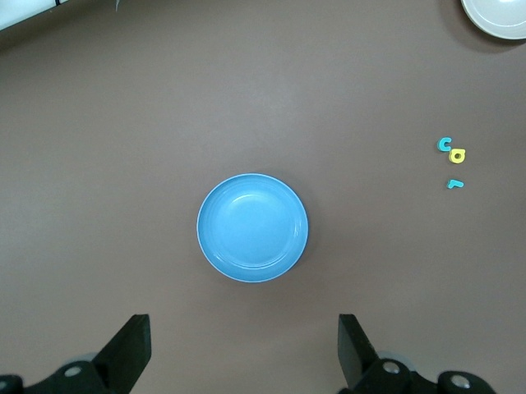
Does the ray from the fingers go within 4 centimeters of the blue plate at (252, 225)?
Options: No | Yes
Yes
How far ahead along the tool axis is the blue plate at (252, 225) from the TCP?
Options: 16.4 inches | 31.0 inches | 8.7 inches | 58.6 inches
16.4 inches
